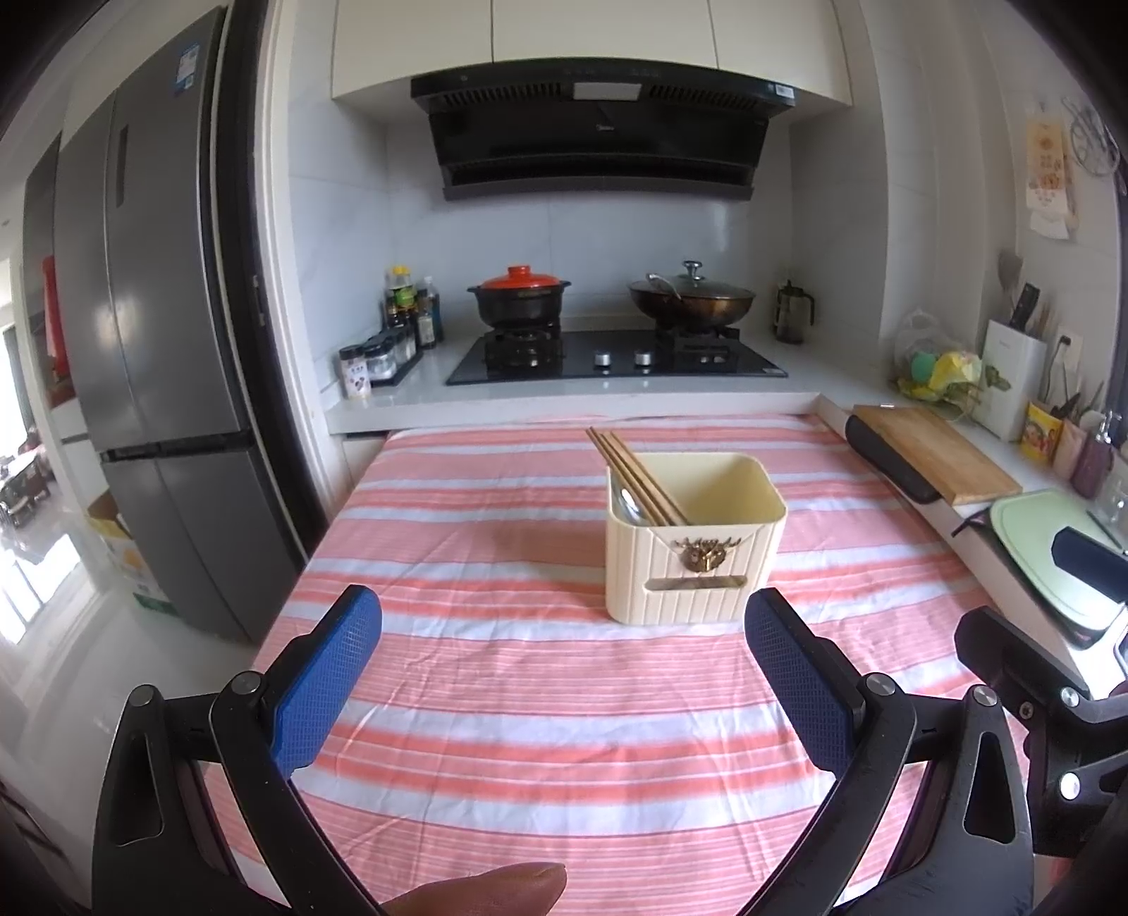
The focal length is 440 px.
Would you say the red-lidded black pot is wider than 10 cm?
Options: Yes | No
Answer:
Yes
Which is closer: the stove at (526, 354), the pink-and-white striped cloth?
Options: the pink-and-white striped cloth | the stove
Answer:
the pink-and-white striped cloth
How far is the stove at (526, 354) to the pink-and-white striped cloth at (507, 723)?
Options: 81 cm | 136 cm
Answer:
81 cm
